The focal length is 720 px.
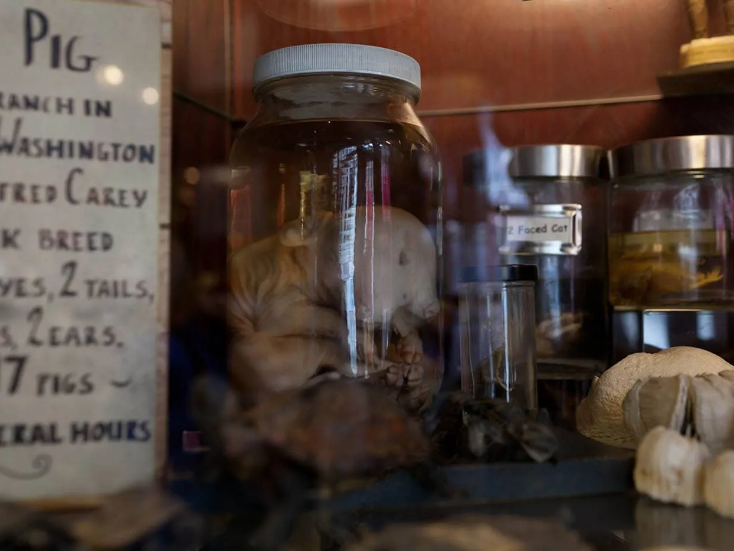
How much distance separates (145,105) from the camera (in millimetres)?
399

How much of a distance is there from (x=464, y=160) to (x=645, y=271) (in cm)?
24

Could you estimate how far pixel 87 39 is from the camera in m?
0.39

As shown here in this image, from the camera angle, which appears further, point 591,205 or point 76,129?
point 591,205

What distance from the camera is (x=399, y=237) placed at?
0.56 m

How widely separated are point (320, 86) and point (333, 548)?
1.21 feet

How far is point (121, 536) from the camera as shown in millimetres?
312

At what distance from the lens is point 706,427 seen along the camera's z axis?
431mm

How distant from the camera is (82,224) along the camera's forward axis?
38 centimetres

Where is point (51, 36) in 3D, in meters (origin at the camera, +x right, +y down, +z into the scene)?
(-0.17, -0.13, 0.39)

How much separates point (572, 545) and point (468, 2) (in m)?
0.64

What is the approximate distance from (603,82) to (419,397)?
50cm

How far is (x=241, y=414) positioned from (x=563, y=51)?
0.65 m

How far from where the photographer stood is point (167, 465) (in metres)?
0.39

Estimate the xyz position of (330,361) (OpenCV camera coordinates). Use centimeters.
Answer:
(-3, 6, 52)

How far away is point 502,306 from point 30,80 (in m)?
0.40

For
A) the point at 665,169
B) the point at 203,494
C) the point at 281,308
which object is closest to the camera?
the point at 203,494

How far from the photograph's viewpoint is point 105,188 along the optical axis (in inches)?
15.3

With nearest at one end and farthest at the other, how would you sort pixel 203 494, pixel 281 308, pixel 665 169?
pixel 203 494, pixel 281 308, pixel 665 169

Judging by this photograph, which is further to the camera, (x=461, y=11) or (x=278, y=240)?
(x=461, y=11)

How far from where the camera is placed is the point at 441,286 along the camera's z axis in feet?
2.11

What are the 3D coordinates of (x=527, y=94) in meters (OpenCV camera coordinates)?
(0.19, -0.22, 0.86)

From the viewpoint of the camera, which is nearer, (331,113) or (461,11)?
(331,113)
